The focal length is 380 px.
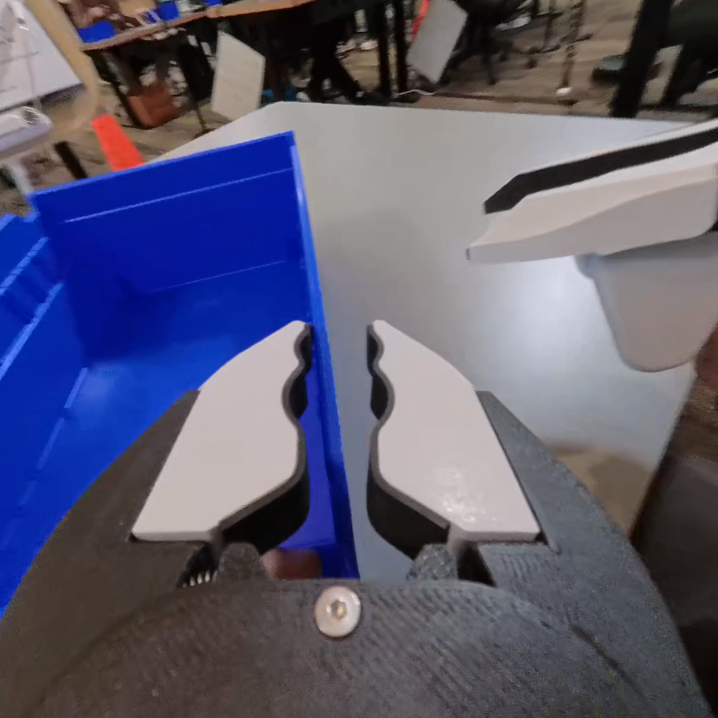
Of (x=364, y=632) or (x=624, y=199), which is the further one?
(x=624, y=199)

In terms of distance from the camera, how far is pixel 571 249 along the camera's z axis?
0.338 feet

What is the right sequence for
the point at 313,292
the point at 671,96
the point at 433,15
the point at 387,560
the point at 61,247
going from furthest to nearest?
1. the point at 433,15
2. the point at 671,96
3. the point at 61,247
4. the point at 387,560
5. the point at 313,292

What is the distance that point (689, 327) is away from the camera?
0.367 feet

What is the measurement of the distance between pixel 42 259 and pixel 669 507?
426 mm

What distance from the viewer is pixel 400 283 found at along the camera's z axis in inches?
11.98

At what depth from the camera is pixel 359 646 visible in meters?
0.05

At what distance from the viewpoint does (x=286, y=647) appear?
0.154ft

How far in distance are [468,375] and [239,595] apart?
20.3 centimetres

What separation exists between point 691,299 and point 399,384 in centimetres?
8.5

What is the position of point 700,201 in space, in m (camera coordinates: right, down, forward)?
(0.077, -0.036, 0.089)

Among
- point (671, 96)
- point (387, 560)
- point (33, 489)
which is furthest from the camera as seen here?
point (671, 96)

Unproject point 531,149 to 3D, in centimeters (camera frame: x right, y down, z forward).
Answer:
(19.1, -23.4, 42.7)

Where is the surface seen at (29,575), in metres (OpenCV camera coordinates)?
(-0.050, 0.033, 0.056)

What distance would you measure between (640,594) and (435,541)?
0.097 ft

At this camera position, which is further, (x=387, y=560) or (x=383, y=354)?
(x=387, y=560)

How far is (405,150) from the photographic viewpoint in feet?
1.57

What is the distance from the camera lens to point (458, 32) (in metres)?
2.55

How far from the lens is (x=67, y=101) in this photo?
316 millimetres

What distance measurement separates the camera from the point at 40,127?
0.980 ft

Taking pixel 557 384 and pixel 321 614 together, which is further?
pixel 557 384

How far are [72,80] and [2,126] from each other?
7.7 cm

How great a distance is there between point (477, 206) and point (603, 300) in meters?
0.28
